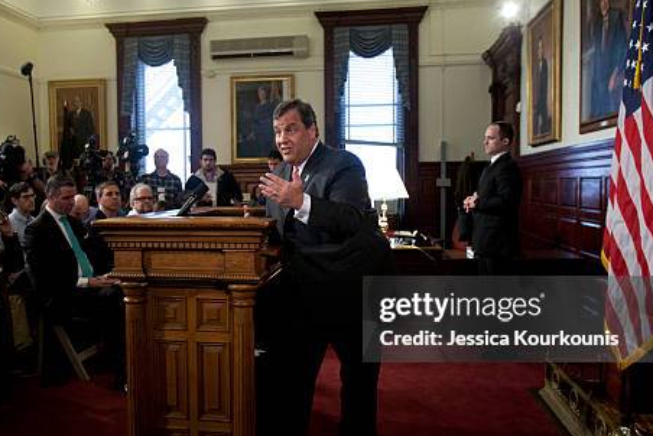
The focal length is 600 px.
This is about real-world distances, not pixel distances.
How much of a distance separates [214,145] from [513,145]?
4436mm

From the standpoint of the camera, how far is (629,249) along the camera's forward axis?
2960mm

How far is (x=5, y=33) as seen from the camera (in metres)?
8.44

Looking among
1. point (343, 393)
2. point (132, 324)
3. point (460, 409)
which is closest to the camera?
point (132, 324)

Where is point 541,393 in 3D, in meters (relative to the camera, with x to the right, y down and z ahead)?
(1.22, 1.01, 3.52)

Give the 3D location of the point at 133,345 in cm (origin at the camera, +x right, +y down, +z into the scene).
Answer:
(-67, 44, 203)

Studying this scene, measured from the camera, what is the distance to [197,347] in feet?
6.75

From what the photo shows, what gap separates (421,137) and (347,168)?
666 cm

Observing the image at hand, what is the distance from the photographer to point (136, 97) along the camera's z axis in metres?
9.24

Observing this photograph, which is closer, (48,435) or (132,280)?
(132,280)

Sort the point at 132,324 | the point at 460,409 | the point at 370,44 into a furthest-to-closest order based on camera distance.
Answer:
the point at 370,44 > the point at 460,409 > the point at 132,324

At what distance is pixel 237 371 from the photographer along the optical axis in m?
2.02

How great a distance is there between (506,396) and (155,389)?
2.19m

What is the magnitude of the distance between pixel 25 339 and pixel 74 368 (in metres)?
0.48

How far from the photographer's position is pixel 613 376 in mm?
3272

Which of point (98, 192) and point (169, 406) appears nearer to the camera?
point (169, 406)

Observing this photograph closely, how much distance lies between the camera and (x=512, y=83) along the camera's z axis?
7.18 metres

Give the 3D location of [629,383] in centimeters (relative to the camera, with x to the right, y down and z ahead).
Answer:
(139, 76, 286)

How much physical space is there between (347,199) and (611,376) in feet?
6.37

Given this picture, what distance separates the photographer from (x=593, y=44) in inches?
181

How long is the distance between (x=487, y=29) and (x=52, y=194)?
6.77m

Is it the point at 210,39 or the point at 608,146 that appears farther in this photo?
the point at 210,39

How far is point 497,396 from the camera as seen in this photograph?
11.4ft
